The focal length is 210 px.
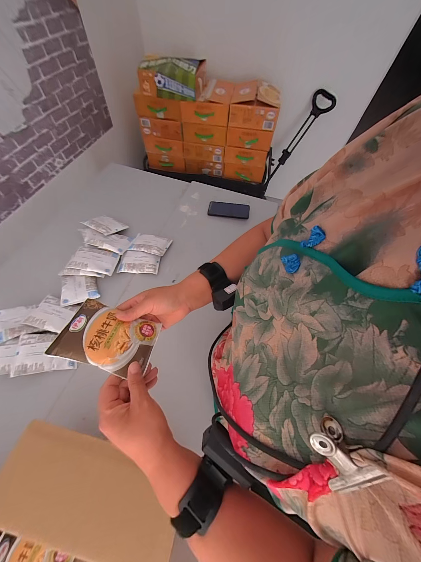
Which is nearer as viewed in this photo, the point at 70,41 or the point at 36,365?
the point at 36,365

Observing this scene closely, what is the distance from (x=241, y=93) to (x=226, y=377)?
4.585ft

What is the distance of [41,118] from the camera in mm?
892

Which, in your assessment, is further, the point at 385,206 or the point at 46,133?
the point at 46,133

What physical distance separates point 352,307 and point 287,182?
6.066ft

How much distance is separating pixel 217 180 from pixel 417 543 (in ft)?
5.28

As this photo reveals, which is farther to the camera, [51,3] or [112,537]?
[51,3]

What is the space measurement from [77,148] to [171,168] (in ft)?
1.93

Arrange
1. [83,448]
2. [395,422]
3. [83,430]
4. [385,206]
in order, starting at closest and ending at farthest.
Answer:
[395,422], [385,206], [83,448], [83,430]

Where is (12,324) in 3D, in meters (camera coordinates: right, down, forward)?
(-0.504, 0.109, 0.534)

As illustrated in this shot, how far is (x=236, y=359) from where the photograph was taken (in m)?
0.25

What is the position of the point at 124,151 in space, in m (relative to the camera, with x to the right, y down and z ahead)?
(-0.575, -0.873, 1.401)

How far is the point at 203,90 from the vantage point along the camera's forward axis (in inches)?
44.74

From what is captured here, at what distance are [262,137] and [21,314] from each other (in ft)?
4.49

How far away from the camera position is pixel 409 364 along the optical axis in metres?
0.13

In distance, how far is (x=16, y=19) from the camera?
0.73 metres

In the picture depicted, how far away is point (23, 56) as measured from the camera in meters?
0.77

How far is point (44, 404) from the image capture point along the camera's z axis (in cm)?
49.3

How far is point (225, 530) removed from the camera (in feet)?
0.71

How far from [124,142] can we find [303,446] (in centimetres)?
172.1

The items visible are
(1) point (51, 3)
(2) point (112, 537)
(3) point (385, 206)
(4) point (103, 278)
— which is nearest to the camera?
(3) point (385, 206)

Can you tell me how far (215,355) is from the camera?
40.5 centimetres

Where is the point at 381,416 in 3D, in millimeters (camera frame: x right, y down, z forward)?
(105, 83, 131)
